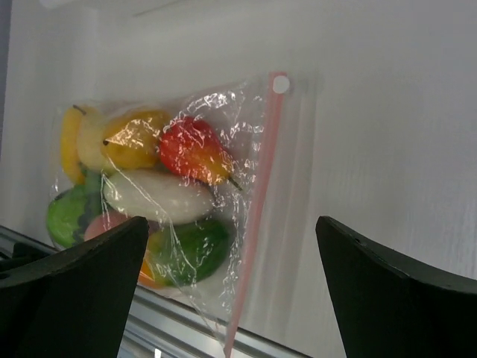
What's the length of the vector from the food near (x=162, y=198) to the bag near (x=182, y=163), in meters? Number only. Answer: 0.040
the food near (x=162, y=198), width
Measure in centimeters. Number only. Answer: 4.8
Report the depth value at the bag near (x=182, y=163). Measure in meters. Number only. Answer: 0.296
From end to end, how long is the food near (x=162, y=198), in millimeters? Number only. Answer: 115
